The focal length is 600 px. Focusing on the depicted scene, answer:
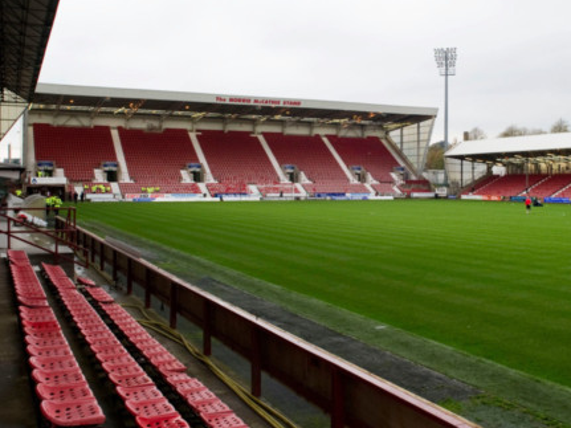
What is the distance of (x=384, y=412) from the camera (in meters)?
4.41

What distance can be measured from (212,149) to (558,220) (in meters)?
45.8

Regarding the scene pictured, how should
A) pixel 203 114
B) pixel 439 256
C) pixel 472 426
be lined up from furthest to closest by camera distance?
pixel 203 114, pixel 439 256, pixel 472 426

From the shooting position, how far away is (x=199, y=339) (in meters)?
8.83

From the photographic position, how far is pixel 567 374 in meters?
7.14

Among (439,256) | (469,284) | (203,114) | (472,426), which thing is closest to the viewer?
(472,426)

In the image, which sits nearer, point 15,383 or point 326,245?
point 15,383

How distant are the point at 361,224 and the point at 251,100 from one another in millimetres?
36868

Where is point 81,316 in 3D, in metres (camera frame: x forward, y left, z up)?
(8.11, 2.71, -1.36)

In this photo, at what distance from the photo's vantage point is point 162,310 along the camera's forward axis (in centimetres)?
1064

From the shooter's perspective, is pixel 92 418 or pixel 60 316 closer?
pixel 92 418

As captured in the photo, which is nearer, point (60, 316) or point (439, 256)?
point (60, 316)

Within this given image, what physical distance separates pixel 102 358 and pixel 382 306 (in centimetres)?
600

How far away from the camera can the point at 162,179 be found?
6259 centimetres

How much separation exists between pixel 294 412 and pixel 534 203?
46.5 meters

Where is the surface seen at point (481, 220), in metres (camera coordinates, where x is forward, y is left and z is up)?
(30.85, -10.25, -0.35)

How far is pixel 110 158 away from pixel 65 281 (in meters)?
55.1

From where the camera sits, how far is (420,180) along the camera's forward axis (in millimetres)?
73118

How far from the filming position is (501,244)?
19807 millimetres

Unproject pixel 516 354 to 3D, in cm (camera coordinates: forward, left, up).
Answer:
(793, -312, -190)

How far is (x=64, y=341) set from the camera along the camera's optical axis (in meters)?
6.58

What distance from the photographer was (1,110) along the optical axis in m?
48.4

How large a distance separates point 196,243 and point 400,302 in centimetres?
1135
